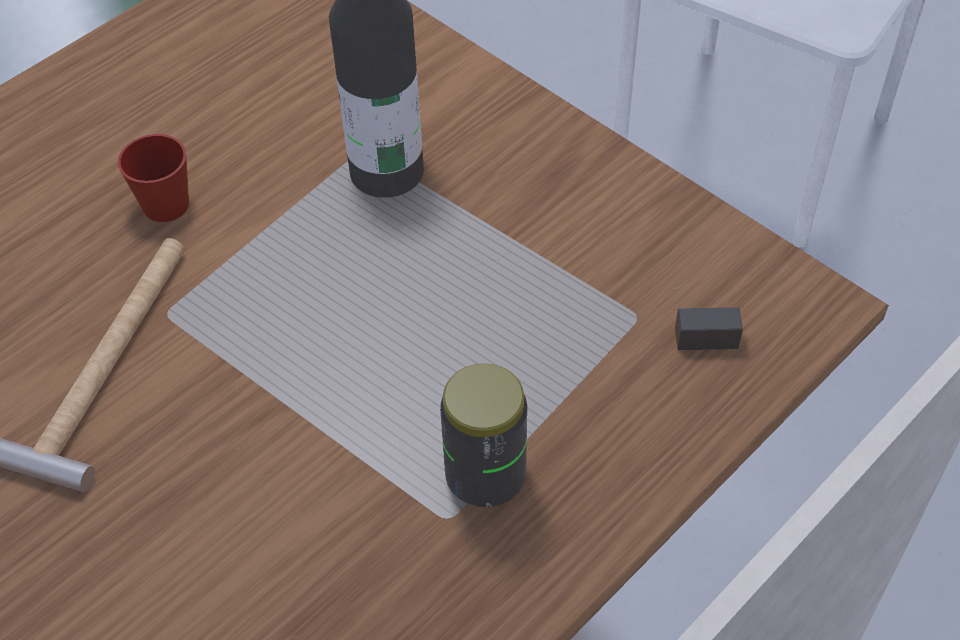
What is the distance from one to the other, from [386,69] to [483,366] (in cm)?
36.4

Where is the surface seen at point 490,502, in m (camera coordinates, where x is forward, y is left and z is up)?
(1.288, -0.010, -0.176)

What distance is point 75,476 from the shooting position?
1.30 m

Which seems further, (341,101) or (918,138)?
(918,138)

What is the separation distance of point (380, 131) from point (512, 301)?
0.24 m

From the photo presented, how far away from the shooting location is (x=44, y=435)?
1.33 metres

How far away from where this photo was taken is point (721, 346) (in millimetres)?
1407

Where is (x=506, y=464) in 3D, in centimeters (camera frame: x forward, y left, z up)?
(124.2, -2.5, -13.5)

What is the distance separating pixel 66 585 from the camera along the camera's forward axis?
1.26m

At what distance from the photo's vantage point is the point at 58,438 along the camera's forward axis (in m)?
1.33

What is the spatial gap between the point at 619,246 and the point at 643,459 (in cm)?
28.0

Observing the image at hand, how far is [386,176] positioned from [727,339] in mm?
430

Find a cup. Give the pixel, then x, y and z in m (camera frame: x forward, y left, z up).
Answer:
(156, 165), at (1.539, 0.373, 0.178)

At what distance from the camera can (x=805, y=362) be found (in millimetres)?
1400

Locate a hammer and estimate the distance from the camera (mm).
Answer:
(90,384), 1371 mm

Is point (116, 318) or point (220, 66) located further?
point (220, 66)

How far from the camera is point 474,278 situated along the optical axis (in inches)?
58.14

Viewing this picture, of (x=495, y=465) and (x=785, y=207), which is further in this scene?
(x=785, y=207)

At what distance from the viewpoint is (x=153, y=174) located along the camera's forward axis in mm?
1546
